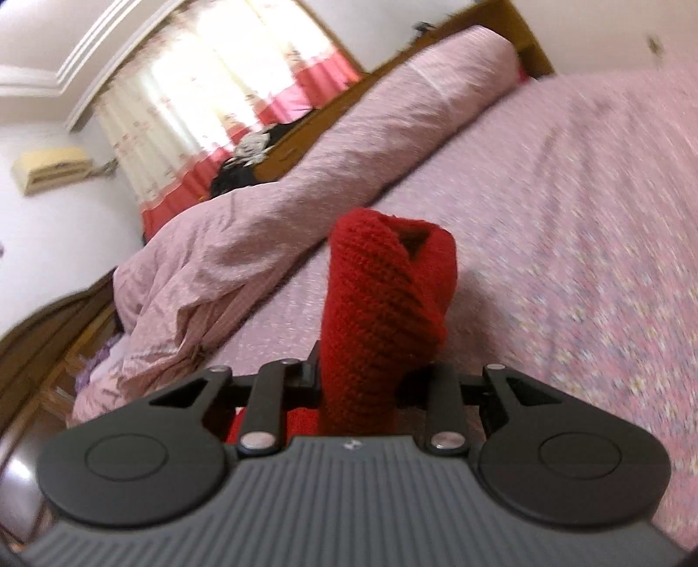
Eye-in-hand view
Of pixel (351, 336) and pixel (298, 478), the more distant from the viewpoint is pixel (351, 336).
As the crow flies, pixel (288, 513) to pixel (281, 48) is 279 cm.
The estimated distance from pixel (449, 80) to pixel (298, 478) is 76 cm.
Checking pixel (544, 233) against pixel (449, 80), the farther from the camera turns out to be pixel (449, 80).
